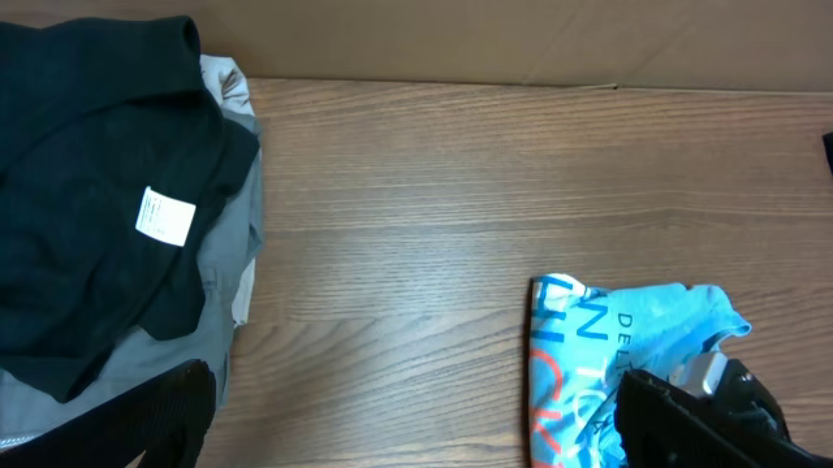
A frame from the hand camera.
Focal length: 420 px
Vertical direction of the black cloth at (117, 129) from the small white tag in the frame: up
For it to be horizontally centred in the picture, the black cloth at (117, 129) would have to travel to the right.
